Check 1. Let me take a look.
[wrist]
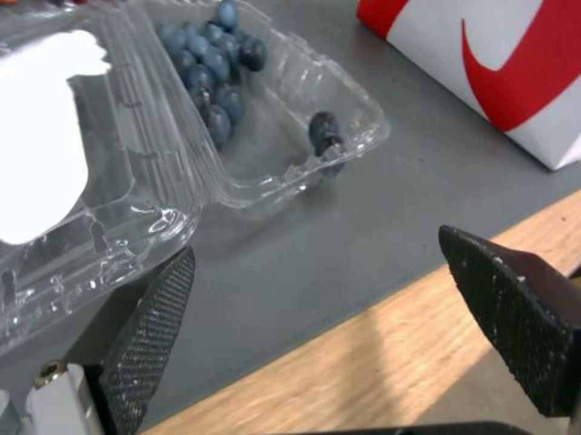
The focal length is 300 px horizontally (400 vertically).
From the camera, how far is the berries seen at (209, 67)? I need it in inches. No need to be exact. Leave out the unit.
8

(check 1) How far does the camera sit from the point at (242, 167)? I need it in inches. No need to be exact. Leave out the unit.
7

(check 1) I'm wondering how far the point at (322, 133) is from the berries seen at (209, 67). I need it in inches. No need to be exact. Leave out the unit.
3

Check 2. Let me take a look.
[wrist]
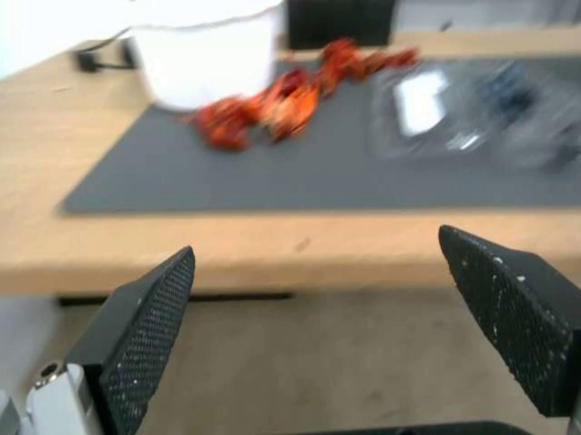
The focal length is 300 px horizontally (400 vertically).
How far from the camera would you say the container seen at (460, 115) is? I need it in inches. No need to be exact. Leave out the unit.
13

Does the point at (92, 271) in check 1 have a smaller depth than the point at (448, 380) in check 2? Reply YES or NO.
YES

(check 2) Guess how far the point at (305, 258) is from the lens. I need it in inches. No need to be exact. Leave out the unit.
9

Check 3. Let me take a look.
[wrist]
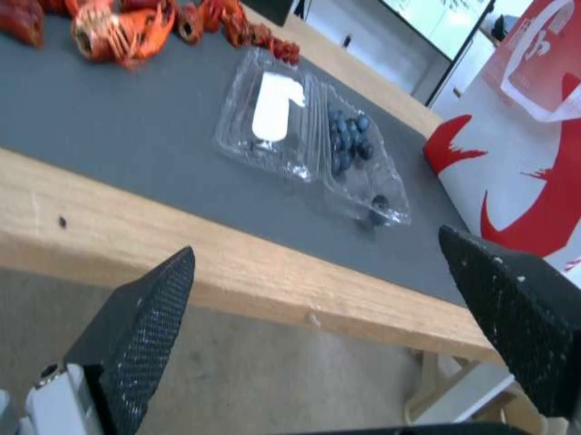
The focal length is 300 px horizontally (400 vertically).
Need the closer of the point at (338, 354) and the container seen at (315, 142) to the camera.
container seen at (315, 142)

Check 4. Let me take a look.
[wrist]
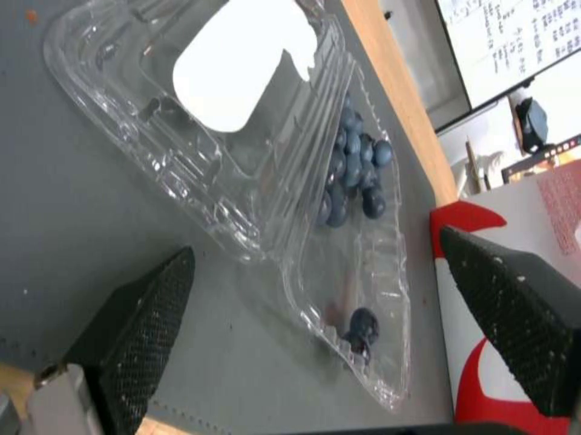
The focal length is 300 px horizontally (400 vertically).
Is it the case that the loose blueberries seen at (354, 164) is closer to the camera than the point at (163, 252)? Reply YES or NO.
NO

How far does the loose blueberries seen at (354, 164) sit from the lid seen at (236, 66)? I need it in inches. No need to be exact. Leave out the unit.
5

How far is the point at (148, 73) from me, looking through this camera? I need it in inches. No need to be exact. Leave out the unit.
5

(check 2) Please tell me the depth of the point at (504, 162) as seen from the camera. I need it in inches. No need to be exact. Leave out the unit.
12

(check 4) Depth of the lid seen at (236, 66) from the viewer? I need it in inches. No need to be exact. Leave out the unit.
5

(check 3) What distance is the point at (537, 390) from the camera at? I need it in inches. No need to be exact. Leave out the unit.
3

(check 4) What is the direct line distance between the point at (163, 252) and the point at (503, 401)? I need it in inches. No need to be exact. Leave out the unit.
14

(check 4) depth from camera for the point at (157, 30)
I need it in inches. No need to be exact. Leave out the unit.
5

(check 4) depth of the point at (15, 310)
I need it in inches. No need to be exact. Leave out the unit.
3

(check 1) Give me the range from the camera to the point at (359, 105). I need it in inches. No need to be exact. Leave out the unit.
9

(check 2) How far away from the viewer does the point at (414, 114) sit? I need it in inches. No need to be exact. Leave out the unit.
13

